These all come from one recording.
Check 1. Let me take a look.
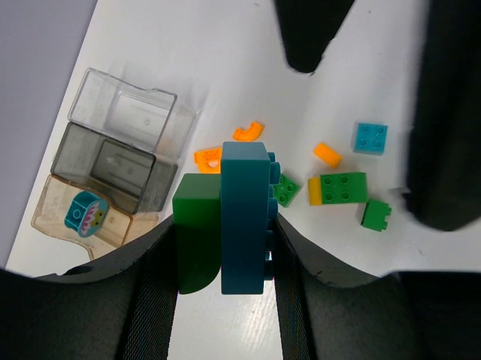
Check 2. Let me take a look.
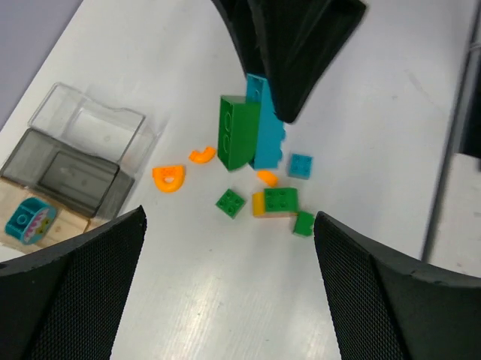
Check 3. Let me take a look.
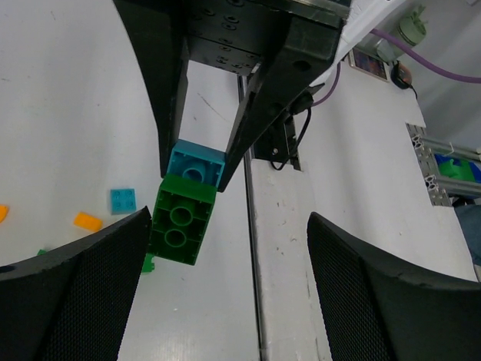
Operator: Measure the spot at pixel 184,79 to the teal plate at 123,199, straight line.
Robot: 29.0 centimeters.
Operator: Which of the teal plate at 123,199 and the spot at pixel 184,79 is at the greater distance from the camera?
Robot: The teal plate at 123,199.
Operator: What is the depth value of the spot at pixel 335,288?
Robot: 10.4 centimeters.
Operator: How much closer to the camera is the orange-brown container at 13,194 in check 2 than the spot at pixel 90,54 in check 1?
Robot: 7.1 centimeters.
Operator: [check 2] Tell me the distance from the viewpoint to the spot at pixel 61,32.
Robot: 55.2 centimeters.
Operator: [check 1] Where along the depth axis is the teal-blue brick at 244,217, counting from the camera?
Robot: 11.9 centimeters.
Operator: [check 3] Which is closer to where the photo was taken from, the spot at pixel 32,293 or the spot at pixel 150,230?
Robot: The spot at pixel 32,293.
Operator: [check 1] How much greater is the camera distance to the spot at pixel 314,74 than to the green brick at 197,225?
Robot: 25.7 centimeters.
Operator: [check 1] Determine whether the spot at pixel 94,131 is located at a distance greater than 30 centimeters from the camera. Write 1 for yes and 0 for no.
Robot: 1
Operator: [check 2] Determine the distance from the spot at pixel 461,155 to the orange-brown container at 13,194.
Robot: 67.1 centimeters.
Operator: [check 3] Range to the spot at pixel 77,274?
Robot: 8.5 centimeters.
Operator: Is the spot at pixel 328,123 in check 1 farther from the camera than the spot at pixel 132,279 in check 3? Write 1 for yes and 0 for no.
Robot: 1
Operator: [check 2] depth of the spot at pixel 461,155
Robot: 43.7 centimeters.
